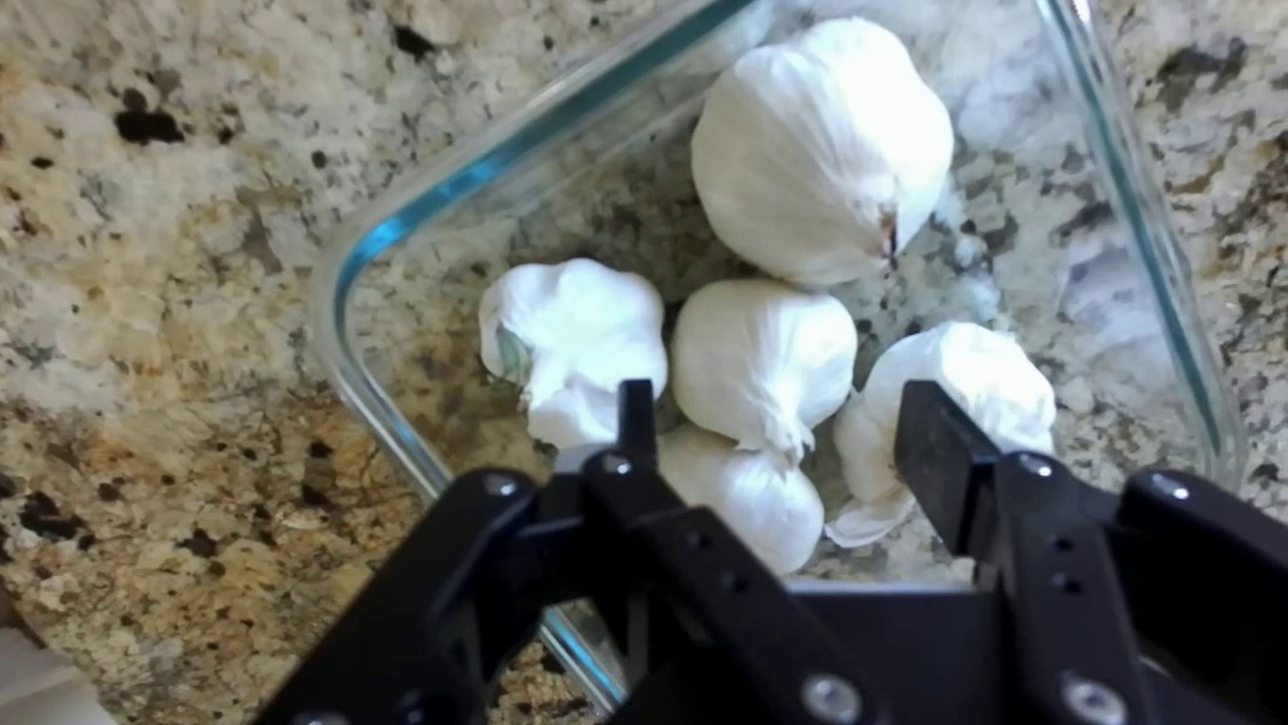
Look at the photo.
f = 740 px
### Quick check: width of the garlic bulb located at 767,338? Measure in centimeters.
4.8 centimeters

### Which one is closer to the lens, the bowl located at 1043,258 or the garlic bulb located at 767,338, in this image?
The garlic bulb

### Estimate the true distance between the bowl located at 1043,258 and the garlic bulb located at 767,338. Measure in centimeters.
9.2 centimeters

